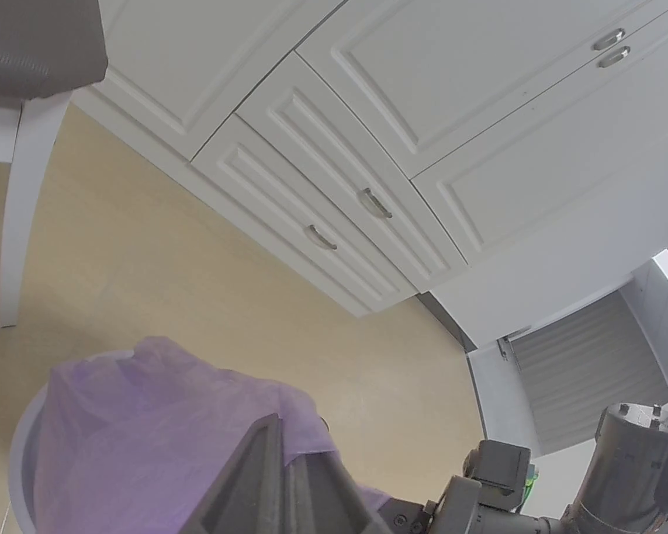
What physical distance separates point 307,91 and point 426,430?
1.332 metres

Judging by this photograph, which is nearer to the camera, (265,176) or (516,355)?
(265,176)

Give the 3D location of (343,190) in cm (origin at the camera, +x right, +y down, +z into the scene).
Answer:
(2.7, -18.8, 73.9)

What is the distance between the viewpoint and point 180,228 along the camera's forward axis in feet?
2.162

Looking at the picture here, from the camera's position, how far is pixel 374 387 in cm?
103.0

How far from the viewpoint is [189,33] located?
17.98 inches

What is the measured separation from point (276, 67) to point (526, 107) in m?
0.556

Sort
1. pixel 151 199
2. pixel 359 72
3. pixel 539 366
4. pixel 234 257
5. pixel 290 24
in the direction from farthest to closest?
pixel 539 366
pixel 234 257
pixel 151 199
pixel 359 72
pixel 290 24

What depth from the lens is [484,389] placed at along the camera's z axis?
2.538 m

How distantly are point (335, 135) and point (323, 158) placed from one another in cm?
6.0

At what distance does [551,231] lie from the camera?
1549 millimetres

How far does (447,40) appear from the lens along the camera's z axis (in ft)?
1.643

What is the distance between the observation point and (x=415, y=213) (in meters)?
0.795

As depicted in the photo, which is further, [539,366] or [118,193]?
[539,366]

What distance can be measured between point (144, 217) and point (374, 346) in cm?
92.4

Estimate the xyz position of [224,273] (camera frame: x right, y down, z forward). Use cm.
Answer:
(-26.9, 1.5, 71.1)

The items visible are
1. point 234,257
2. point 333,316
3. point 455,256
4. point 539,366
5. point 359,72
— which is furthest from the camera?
point 539,366

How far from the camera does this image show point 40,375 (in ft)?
0.965

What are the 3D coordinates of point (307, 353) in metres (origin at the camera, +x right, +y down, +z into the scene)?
(-0.071, 0.240, 0.825)

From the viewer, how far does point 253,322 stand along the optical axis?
71.4cm

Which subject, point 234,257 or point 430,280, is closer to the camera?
point 234,257

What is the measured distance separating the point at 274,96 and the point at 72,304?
1.817 feet

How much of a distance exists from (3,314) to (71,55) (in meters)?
0.376
